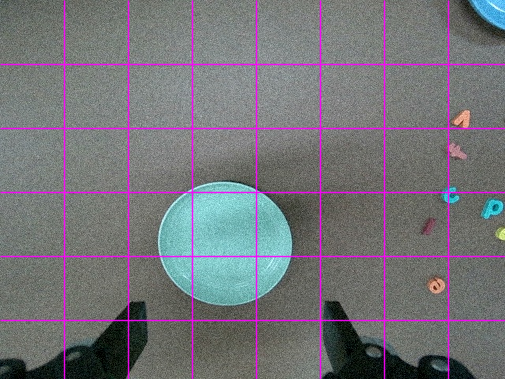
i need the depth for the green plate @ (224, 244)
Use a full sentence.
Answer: The camera's distance to the green plate @ (224, 244) comes out to 47.2 cm.
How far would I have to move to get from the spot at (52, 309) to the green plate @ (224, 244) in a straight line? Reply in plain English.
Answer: Straight-line distance, the spot at (52, 309) to the green plate @ (224, 244): 30.8 cm.
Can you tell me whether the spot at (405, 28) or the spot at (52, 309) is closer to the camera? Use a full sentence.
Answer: From the camera's viewpoint, the closer of the spot at (405, 28) and the spot at (52, 309) is the spot at (405, 28).
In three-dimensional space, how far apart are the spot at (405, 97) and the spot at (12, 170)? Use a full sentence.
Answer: The distance separating the spot at (405, 97) and the spot at (12, 170) is roughly 57.6 cm.
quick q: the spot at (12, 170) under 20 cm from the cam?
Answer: no
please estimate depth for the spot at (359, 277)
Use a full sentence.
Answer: The camera's distance to the spot at (359, 277) comes out to 49.6 cm.
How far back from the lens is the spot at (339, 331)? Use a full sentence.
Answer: Looking through the camera, the spot at (339, 331) is about 12.1 cm away.
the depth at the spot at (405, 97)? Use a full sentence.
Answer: The depth at the spot at (405, 97) is 42.9 cm.
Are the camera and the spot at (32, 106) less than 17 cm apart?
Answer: no
